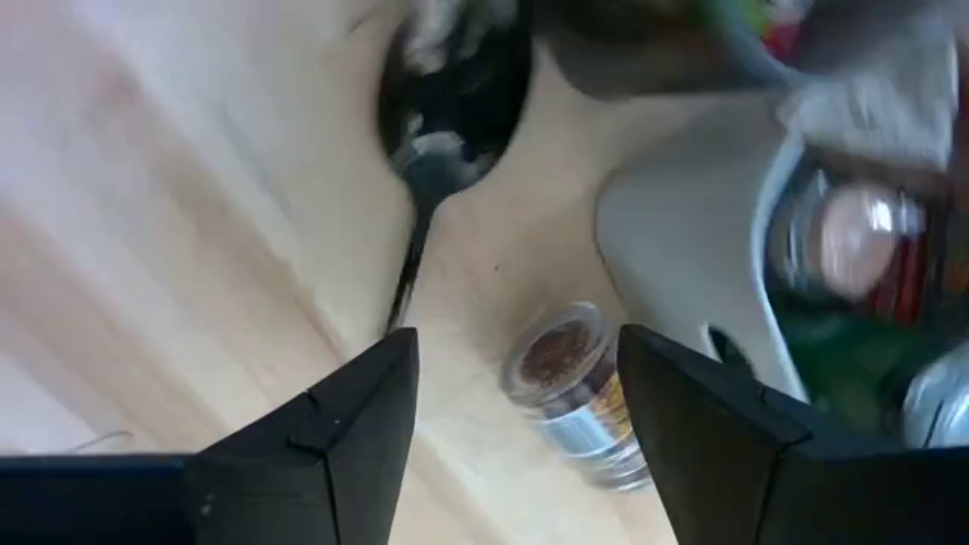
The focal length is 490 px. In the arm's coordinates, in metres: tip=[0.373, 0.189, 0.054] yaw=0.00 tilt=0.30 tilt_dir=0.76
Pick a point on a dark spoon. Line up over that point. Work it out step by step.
Dark spoon: pixel (448, 111)
Where the gripper would land: (473, 296)
Gap right in the picture: about -0.011 m
Gap up in the picture: about 0.057 m
Picture right, in the arm's axes = (cos(yaw), sin(yaw)) = (cos(0.00), sin(0.00)) = (1.000, 0.000)
Picture up, in the arm's axes = (-sin(yaw), cos(yaw)) = (0.000, 1.000)
Move = gap right * picture right + gap up * picture up = -0.011 * (1.000, 0.000) + 0.057 * (0.000, 1.000) = (-0.011, 0.057) m
Target = tip + move = (0.373, 0.189) + (-0.011, 0.057) = (0.362, 0.246) m
Length of the move = sqrt((-0.011)^2 + 0.057^2) = 0.058 m
Already lined up (within 0.02 m)? 0.058 >= 0.02, so no
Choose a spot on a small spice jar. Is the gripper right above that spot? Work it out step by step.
Small spice jar: pixel (560, 379)
Where the gripper would land: (473, 296)
Gap right in the picture: about 0.021 m
Gap up in the picture: about -0.020 m
Picture right, in the arm's axes = (cos(yaw), sin(yaw)) = (cos(0.00), sin(0.00)) = (1.000, 0.000)
Picture up, in the arm's axes = (-sin(yaw), cos(yaw)) = (0.000, 1.000)
Move = gap right * picture right + gap up * picture up = 0.021 * (1.000, 0.000) + (-0.020) * (0.000, 1.000) = (0.021, -0.020) m
Target = tip + move = (0.373, 0.189) + (0.021, -0.020) = (0.394, 0.169) m
Length of the move = sqrt(0.021^2 + (-0.020)^2) = 0.029 m
Lined up (within 0.02 m)? 0.029 >= 0.02, so no
